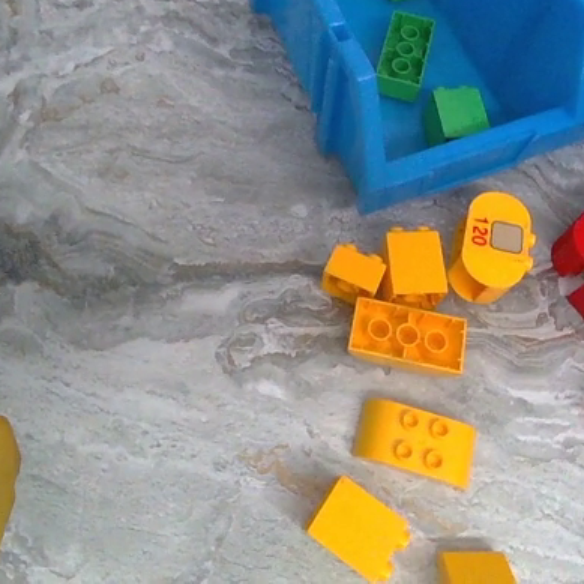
<question>From the camera's view, is the green cube brick at column 454, row 114 to the left of my hand?
(A) Yes
(B) No</question>
<answer>B</answer>
<question>Which way in the frame, right or left, does the orange lego at column 404, row 437 need to be nudged to align with the gripper?
(A) left
(B) right</question>
<answer>A</answer>
<question>Is the green cube brick at column 454, row 114 located up or down from the orange lego at column 404, row 437, as seen in the picture?
(A) down
(B) up</question>
<answer>B</answer>
